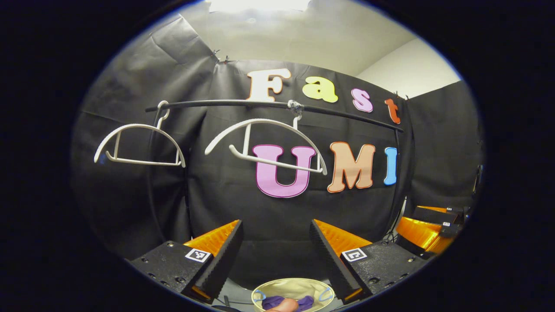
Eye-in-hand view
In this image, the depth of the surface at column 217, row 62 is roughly 754 millimetres.
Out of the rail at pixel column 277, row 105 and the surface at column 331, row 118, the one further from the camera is the surface at column 331, row 118.
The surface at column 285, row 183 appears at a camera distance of 696 millimetres.
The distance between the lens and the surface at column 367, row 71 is 1552 millimetres.
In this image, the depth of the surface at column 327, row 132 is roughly 715 millimetres.
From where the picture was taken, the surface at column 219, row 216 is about 594 millimetres away.
